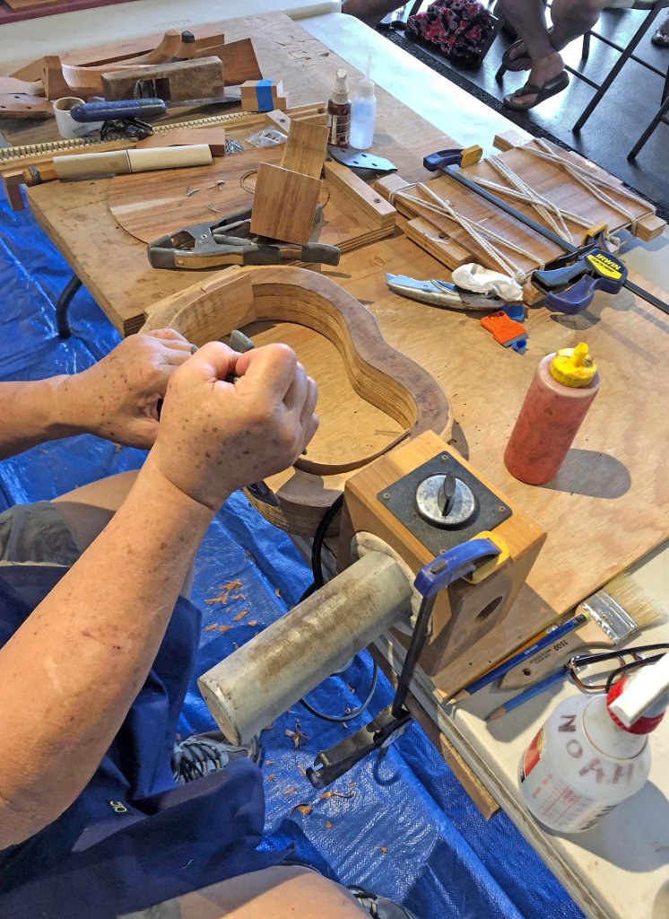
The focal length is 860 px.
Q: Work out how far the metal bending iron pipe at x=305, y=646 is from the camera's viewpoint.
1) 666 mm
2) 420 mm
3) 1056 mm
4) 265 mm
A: 1) 666 mm
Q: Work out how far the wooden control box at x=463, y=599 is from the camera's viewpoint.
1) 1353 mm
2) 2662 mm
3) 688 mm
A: 3) 688 mm
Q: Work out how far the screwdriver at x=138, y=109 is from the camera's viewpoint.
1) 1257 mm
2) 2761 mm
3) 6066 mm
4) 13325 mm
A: 1) 1257 mm
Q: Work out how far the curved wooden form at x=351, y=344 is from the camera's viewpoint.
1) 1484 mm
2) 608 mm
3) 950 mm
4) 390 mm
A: 3) 950 mm
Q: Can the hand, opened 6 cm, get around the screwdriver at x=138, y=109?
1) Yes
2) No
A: 1) Yes
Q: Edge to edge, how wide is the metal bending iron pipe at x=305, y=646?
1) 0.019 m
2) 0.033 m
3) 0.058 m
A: 3) 0.058 m
